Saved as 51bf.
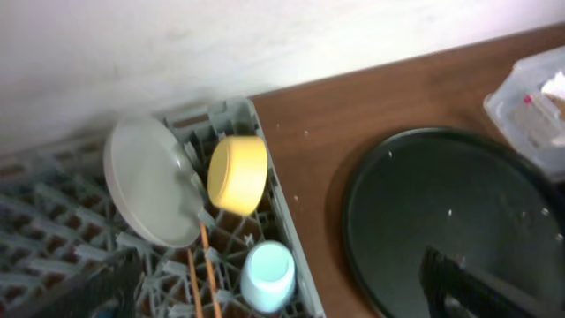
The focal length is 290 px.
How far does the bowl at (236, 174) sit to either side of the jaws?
Left by 6.0 cm.
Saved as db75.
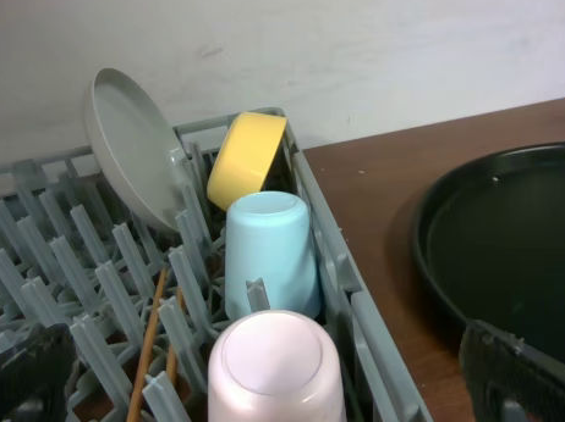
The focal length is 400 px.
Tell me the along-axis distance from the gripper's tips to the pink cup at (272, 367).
5.1 cm.
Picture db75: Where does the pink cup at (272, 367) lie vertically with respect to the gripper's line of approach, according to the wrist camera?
Down by 6.7 cm.
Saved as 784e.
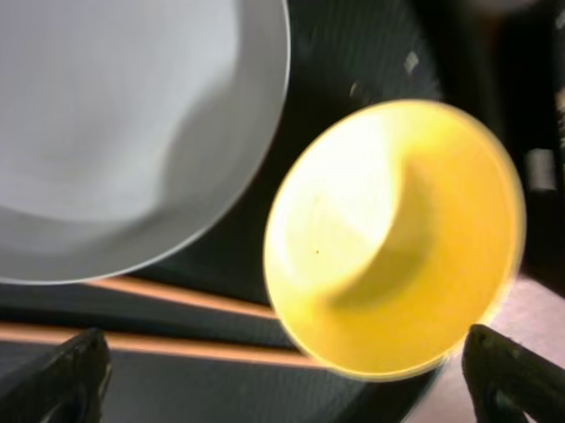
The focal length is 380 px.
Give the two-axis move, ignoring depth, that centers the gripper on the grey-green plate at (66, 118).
Left by 9.2 cm; up by 3.8 cm.
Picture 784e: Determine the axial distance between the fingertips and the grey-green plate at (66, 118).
8.8 cm.
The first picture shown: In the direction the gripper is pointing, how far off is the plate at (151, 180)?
26.2 cm.
